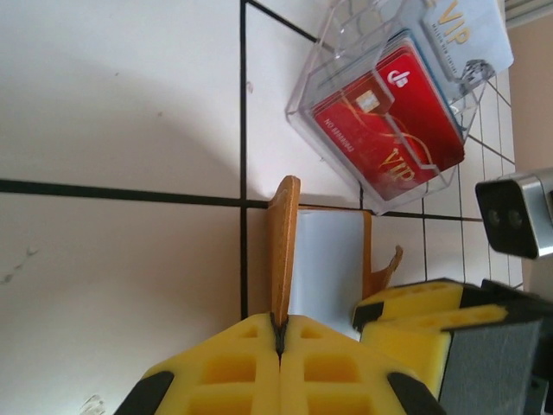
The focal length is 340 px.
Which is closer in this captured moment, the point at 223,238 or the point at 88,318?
the point at 88,318

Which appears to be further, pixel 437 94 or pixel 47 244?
pixel 437 94

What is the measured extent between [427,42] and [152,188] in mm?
182

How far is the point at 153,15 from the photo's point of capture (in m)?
0.130

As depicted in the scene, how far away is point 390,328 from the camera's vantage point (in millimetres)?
154

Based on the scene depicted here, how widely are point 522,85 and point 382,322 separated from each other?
677 millimetres

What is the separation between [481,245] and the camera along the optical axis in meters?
0.413

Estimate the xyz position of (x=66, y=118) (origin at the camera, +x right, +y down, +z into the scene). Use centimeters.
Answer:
(-6.6, -2.9, 10.7)

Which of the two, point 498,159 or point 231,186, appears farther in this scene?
point 498,159

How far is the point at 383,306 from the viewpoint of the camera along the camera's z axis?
0.624ft

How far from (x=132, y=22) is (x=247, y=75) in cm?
5.5

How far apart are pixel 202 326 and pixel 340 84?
12.9 centimetres

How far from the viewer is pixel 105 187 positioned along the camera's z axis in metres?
0.115

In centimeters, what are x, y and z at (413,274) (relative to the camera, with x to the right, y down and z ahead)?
(11.2, 5.2, 27.4)

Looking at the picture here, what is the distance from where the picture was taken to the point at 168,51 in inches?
5.28

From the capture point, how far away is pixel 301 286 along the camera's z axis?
17.3cm

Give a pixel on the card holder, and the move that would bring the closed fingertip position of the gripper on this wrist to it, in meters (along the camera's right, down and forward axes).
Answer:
[282,243], offset (0.001, -0.025, -0.003)

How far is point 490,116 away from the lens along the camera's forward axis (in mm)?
485
